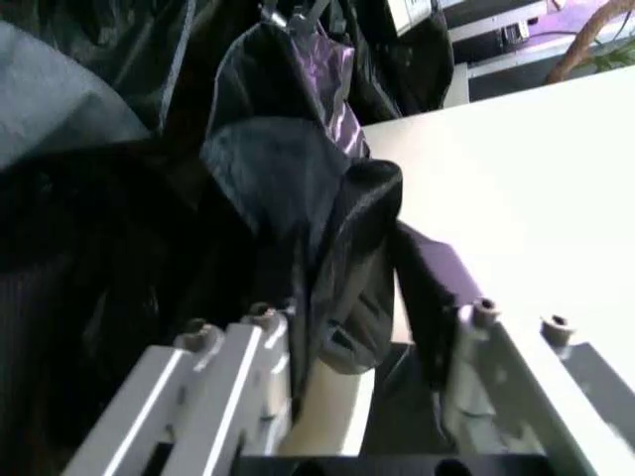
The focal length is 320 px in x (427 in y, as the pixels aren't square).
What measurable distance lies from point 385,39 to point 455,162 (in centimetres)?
24.5

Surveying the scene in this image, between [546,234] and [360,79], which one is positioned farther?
[360,79]

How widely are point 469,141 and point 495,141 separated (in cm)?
4.3

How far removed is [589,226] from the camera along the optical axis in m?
0.434

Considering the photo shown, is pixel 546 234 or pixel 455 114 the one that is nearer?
pixel 546 234

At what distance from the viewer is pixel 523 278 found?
0.430m

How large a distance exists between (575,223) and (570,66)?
766 millimetres

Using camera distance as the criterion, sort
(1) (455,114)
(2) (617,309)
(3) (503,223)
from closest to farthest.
(2) (617,309)
(3) (503,223)
(1) (455,114)

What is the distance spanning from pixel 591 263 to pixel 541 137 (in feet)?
0.671

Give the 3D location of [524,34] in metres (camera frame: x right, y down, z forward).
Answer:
(0.818, -0.603, 1.226)

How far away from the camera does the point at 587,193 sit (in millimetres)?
460

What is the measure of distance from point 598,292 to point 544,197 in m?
0.133

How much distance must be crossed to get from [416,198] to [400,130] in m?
0.161

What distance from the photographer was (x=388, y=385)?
0.396 metres

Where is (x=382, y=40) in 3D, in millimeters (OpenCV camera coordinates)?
(145, -314, 663)

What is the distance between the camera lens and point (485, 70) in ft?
4.057

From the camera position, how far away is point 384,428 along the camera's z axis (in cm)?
37.0

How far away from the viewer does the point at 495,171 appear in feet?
1.764

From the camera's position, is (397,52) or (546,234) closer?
(546,234)

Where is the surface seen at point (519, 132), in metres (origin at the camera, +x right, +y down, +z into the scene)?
(0.365, -0.146, 0.562)

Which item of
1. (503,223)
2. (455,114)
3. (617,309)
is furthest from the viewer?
(455,114)

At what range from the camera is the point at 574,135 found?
1.699 feet

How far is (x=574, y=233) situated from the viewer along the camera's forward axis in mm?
436
